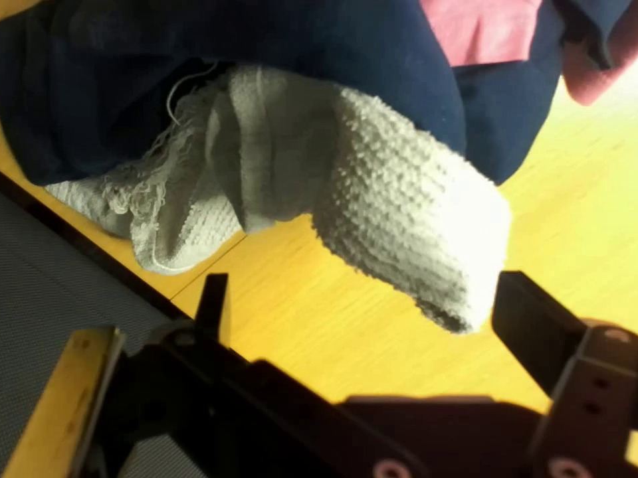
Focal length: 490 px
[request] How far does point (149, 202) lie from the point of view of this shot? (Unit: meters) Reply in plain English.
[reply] Measured from the camera, point (149, 202) is 0.293 m away.
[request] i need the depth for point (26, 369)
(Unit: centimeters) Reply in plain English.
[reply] Along the camera's viewing axis, point (26, 369) is 29.7 cm out.
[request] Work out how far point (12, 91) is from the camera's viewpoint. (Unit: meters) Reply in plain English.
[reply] The z-distance from the camera to point (12, 91) is 0.262 m.
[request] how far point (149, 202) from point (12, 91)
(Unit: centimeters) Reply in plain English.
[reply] The real-world distance between point (149, 202) and point (12, 91) is approximately 9.7 cm.
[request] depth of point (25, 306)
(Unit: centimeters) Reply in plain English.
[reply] Point (25, 306) is at a depth of 31.3 cm.
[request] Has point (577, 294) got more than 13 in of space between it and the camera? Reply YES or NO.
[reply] YES
